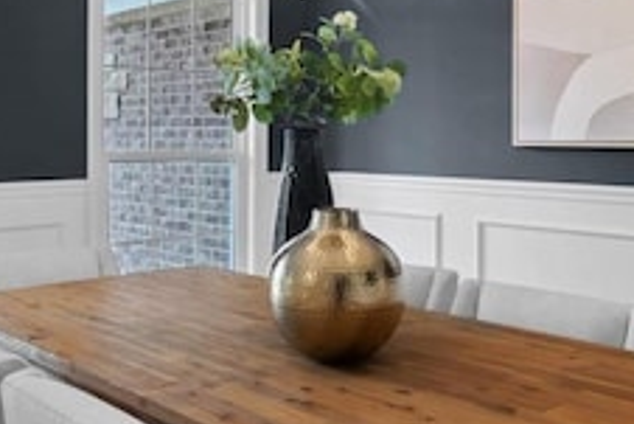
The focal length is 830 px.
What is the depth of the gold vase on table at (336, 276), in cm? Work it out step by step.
Opposite edges: (333, 206), (333, 365)
Real span ≈ 31.9 cm
Span in the image = 365 − 206 = 159 px
Distance from the camera = focal length × real span / span in the image = 830 × 31.9 / 159 = 166.5 cm
